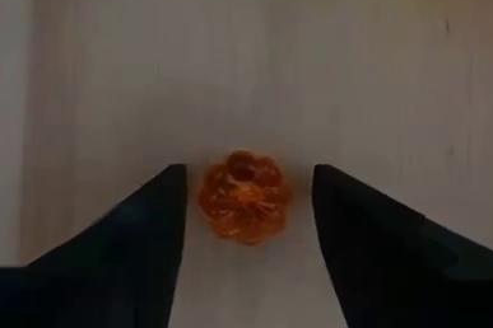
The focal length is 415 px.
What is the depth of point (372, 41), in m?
0.110
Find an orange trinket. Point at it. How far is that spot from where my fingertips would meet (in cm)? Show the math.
Where the fingertips would meet: at (246, 181), depth: about 10.9 cm
Orange trinket: at (245, 196), depth: about 9.7 cm
Forward = object depth - fingertip depth = 9.7 - 10.9 = -1.2 cm
Right of the fingertips: about -0.1 cm
Down from the fingertips: about 0.2 cm
Distance = sqrt(forward^2 + right^2 + down^2) = sqrt((-1.2)^2 + (-0.1)^2 + 0.2^2) = 1.2 cm
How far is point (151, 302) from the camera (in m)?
0.071
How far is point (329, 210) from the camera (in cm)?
9.2
